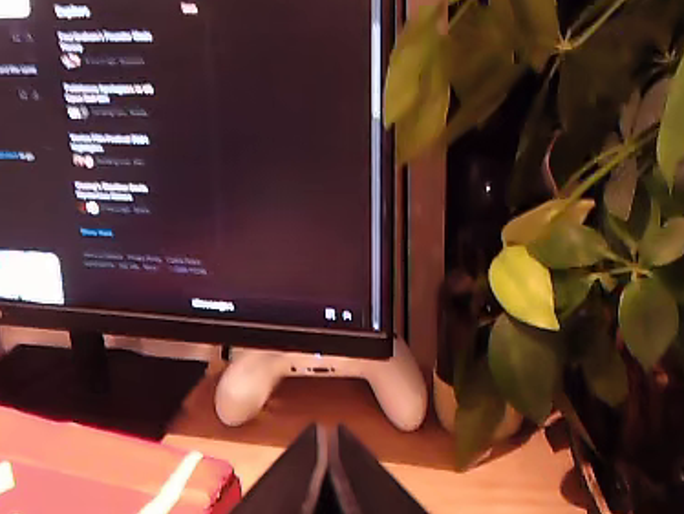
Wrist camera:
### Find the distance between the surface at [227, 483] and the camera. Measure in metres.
approximately 0.384 metres

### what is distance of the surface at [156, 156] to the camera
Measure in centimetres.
approximately 48.6 centimetres

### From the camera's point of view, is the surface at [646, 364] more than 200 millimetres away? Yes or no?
yes

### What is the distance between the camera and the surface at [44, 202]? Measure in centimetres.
approximately 51.6 centimetres

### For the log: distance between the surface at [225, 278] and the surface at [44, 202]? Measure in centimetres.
approximately 12.7 centimetres

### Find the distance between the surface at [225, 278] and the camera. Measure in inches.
approximately 19.6 inches

